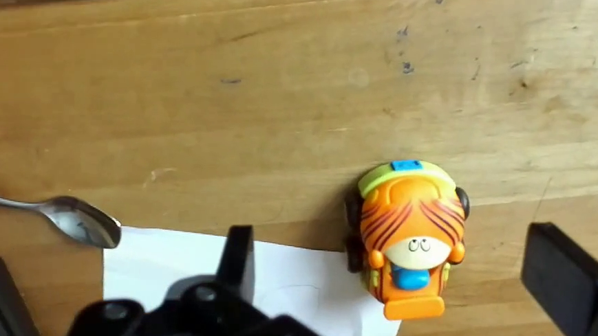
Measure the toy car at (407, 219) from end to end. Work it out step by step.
True size ≈ 12.5 cm
Endpoints: (407, 160), (407, 318)
Size in pixels = 318 - 160 = 158 px
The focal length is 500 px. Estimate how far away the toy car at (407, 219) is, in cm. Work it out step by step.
Depth = focal length × true size / size in pixels = 500 × 12.5 / 158 = 39.6 cm
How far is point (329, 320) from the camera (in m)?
0.48
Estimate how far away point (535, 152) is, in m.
0.41
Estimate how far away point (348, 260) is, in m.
0.43
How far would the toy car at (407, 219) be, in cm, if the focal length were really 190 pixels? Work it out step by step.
Depth = focal length × true size / size in pixels = 190 × 12.5 / 158 = 15.0 cm
